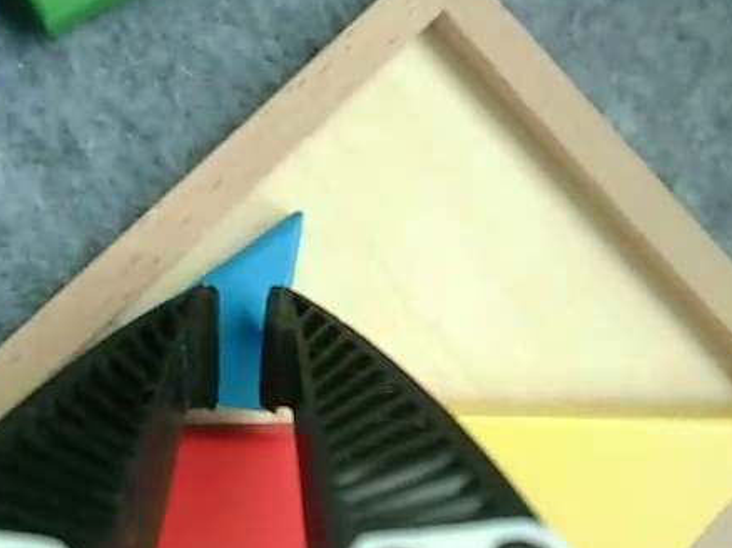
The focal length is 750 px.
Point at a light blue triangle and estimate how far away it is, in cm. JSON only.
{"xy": [273, 259], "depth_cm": 12.9}
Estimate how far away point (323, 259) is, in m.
0.14
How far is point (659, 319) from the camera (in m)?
0.15
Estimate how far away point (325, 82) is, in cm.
13.3
